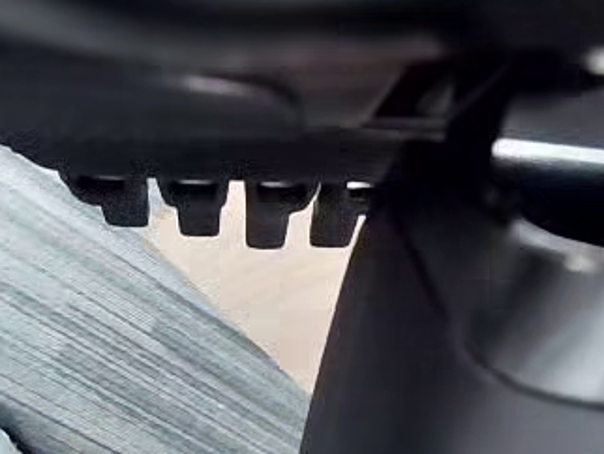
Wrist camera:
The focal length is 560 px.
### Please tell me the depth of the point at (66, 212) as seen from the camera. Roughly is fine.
About 600 millimeters

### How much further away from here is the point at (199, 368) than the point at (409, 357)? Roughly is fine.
About 564 millimeters

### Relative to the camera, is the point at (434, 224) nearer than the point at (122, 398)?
Yes

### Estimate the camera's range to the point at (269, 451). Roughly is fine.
About 617 millimeters

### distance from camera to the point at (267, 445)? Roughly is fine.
About 618 millimeters

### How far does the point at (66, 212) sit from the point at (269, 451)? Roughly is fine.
About 354 millimeters

